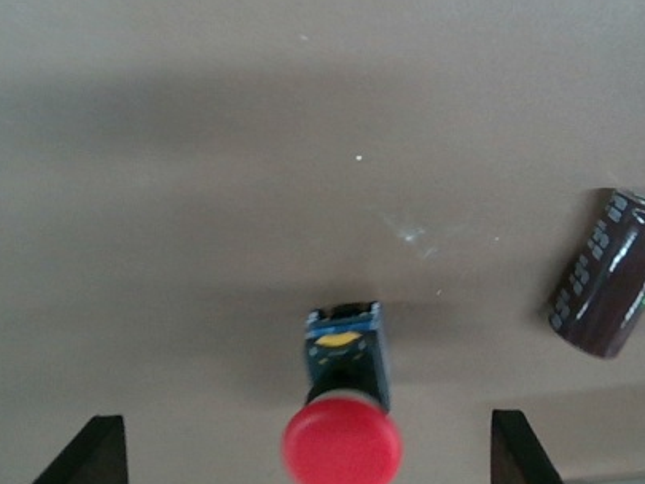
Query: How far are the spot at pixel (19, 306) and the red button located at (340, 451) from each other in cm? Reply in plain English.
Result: Straight-line distance, the spot at pixel (19, 306) to the red button located at (340, 451): 16.2 cm.
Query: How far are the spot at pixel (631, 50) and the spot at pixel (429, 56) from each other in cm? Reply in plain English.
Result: Straight-line distance, the spot at pixel (631, 50) to the spot at pixel (429, 56): 7.6 cm.
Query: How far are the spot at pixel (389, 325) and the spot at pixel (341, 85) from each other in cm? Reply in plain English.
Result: Straight-line distance, the spot at pixel (389, 325) to the spot at pixel (341, 85): 10.4 cm.
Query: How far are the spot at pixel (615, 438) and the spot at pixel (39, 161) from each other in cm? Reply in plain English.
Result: Straight-line distance, the spot at pixel (615, 438) to the spot at pixel (39, 161): 27.7 cm.
